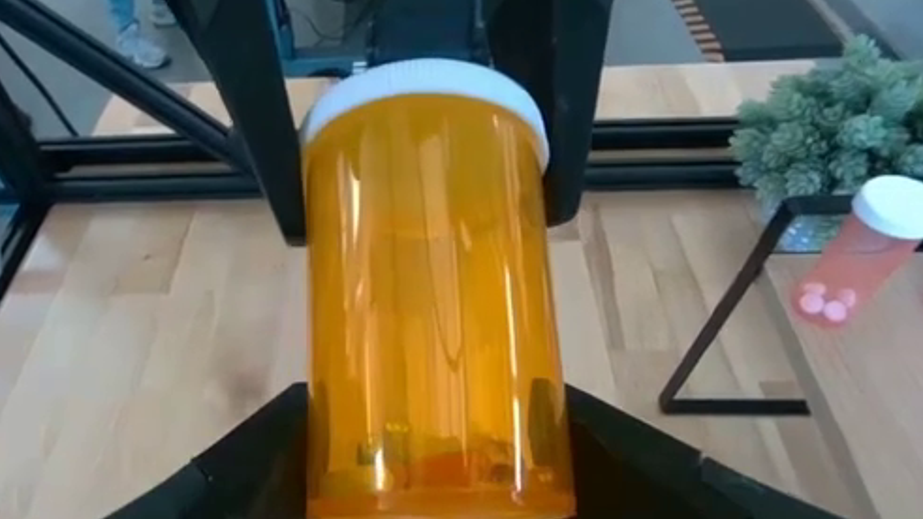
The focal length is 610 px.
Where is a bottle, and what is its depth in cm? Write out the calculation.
Location: (901, 207)
Opposite edges: (843, 227), (890, 273)
Apparent size = √((890 − 843)² + (273 − 227)²) = 66 px
Physical size ≈ 2.5 cm
Distance from the camera = focal length × physical size ÷ apparent size = 610 × 2.5 ÷ 66 = 23.1 cm
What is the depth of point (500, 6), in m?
0.134
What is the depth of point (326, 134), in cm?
10.4
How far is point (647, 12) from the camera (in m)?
2.374
